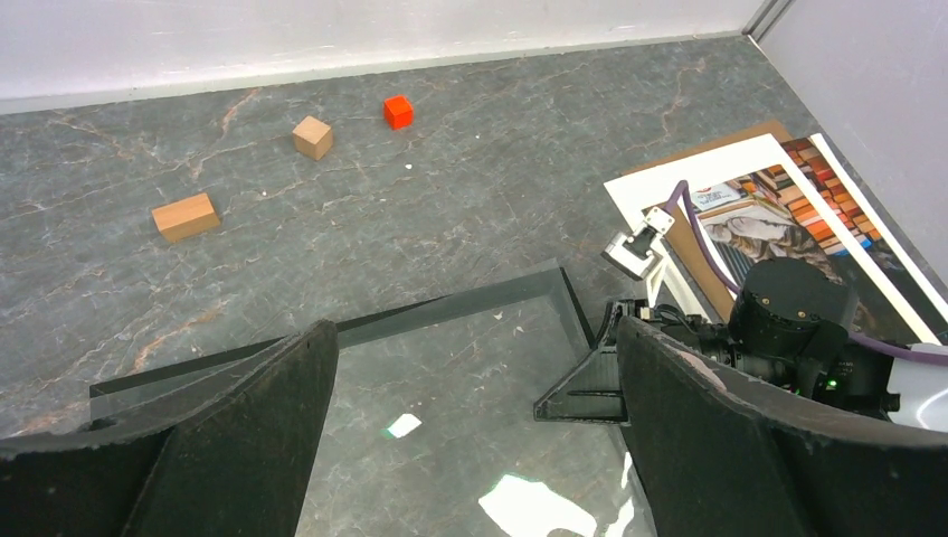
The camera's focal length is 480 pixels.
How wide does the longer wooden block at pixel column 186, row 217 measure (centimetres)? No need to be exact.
I'd say 3 cm.
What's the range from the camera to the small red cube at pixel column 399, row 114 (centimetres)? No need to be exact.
I'd estimate 56 cm.
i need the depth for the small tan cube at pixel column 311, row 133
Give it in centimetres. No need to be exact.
Depth: 51 cm.
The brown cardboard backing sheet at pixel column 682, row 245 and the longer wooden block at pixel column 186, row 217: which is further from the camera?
It's the brown cardboard backing sheet.
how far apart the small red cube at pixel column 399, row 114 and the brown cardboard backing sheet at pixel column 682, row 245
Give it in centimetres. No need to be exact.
Straight line: 37 cm.
